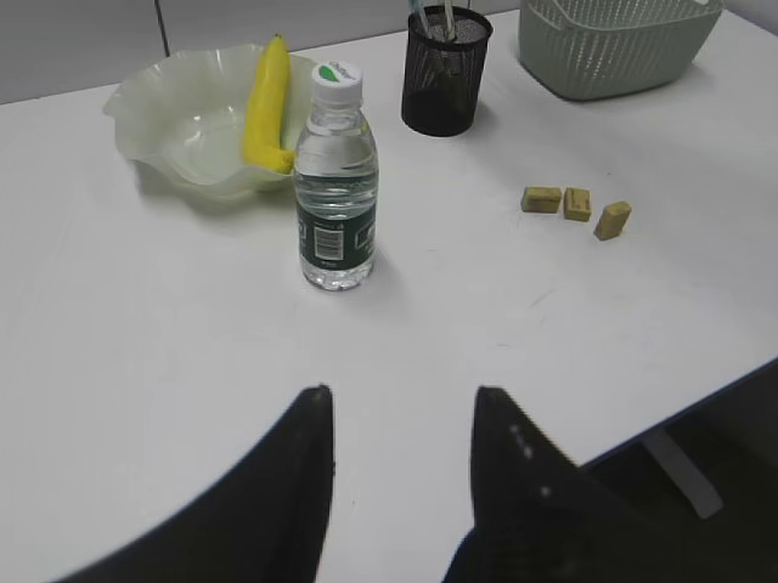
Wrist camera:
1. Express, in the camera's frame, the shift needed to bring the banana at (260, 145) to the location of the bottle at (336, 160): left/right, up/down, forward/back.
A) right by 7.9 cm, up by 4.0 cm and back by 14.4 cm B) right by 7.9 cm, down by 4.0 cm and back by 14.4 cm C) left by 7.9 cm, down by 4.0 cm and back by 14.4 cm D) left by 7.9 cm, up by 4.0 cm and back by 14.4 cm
B) right by 7.9 cm, down by 4.0 cm and back by 14.4 cm
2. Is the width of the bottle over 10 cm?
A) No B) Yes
A) No
